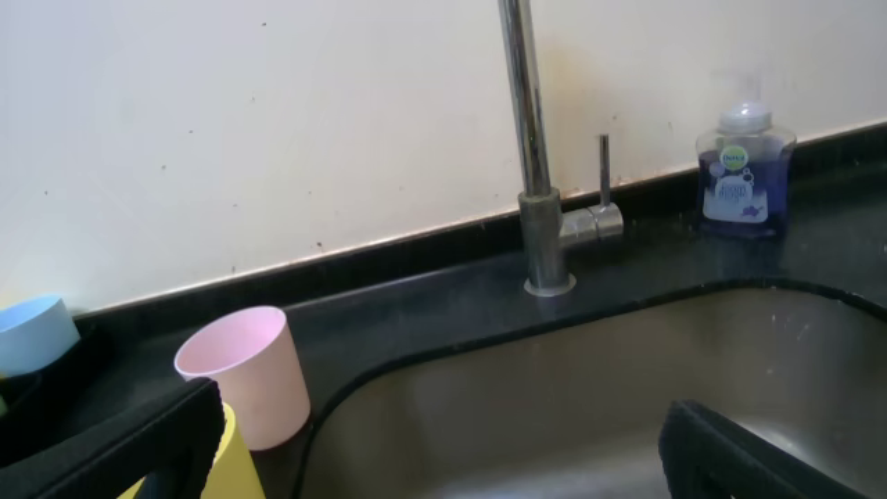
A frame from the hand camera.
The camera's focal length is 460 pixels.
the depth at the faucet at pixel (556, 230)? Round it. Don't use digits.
Thirty-eight centimetres.
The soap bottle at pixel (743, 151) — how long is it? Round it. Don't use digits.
Twelve centimetres.
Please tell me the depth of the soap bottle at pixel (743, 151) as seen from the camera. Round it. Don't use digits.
Thirty-nine centimetres.
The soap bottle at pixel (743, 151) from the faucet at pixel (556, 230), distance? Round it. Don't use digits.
Eighteen centimetres.
